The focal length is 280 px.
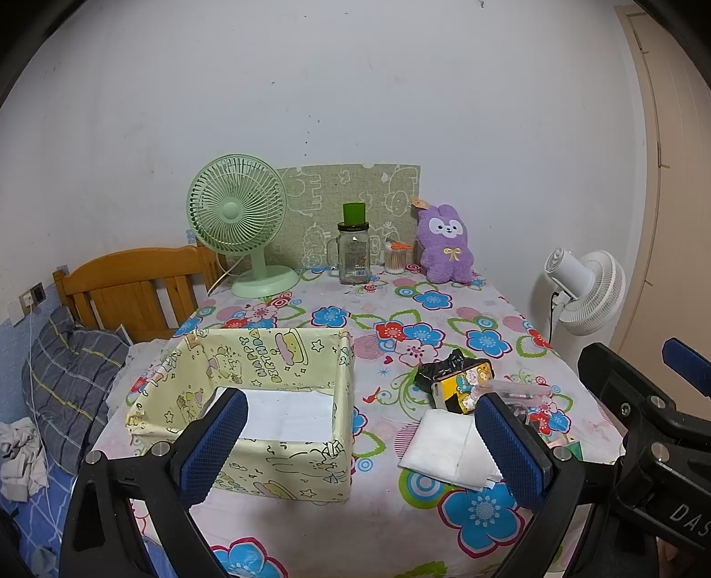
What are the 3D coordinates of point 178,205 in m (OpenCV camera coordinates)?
(-0.522, -0.257, 0.678)

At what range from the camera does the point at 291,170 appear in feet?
2.213

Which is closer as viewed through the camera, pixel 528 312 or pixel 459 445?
pixel 459 445

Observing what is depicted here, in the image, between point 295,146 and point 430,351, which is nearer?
point 430,351

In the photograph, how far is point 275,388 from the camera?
31.6cm

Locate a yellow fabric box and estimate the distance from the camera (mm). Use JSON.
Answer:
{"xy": [276, 357], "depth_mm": 301}

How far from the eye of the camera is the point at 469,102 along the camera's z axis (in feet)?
1.969

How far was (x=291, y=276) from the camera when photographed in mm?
667

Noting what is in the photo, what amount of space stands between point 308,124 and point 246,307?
48.5 cm

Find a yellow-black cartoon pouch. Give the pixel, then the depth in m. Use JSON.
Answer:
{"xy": [461, 384], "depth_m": 0.280}

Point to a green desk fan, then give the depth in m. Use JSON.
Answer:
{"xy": [237, 222], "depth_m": 0.496}

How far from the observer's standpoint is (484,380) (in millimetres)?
287

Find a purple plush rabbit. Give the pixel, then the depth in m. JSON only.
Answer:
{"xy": [445, 244], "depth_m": 0.639}

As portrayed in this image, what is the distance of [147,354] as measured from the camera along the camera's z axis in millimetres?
531

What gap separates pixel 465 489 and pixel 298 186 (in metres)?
0.724

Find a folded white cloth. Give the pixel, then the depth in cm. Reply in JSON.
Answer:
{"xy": [441, 448], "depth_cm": 21.8}

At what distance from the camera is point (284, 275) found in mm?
665

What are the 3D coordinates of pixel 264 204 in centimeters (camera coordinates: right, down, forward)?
(-17.5, -16.6, 50.0)

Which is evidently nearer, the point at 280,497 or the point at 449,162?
the point at 280,497

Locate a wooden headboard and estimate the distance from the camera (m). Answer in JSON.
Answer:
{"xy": [127, 289], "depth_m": 0.734}

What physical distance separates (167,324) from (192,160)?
1.846 feet

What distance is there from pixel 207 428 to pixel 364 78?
2.581 feet

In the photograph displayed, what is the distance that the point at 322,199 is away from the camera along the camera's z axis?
71.0cm
